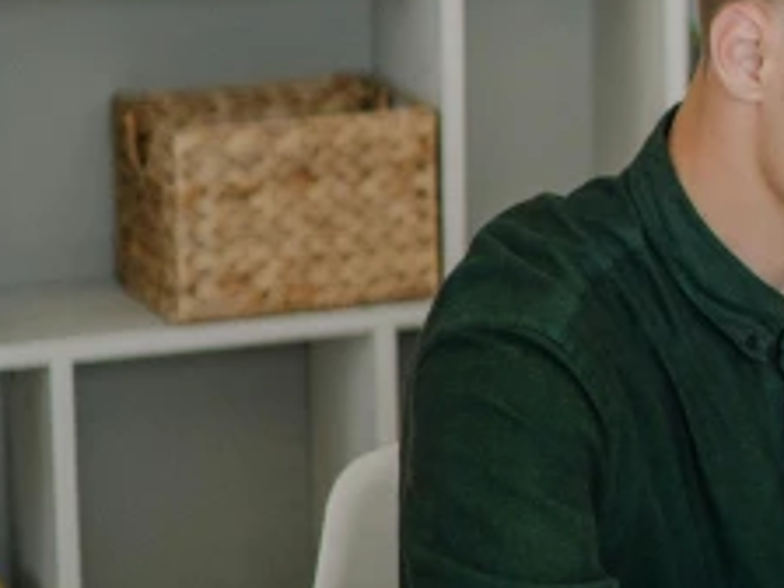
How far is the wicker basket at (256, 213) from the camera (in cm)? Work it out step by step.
Edge pixels: (113, 199), (439, 199)
Actual size ~ 30.7 cm
Apparent size = 439 - 113 = 326 px
Focal length ~ 3440 px
Distance = focal length * actual size / apparent size = 3440 * 30.7 / 326 = 324.0 cm
